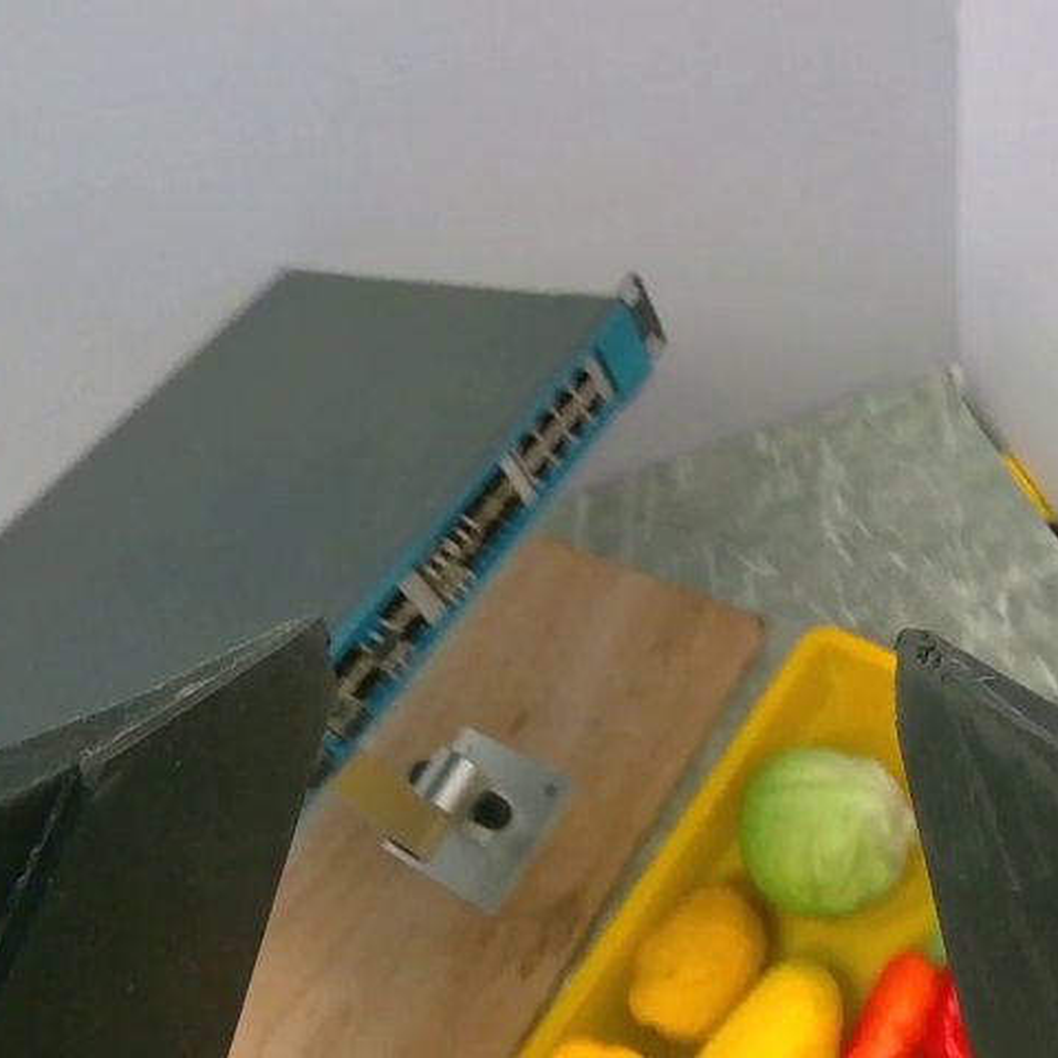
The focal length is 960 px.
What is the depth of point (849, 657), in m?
0.607
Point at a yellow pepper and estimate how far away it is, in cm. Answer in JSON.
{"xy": [704, 948], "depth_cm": 52.2}
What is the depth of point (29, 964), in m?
0.078
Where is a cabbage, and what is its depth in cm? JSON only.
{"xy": [827, 821], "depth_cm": 52.0}
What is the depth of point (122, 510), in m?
0.483
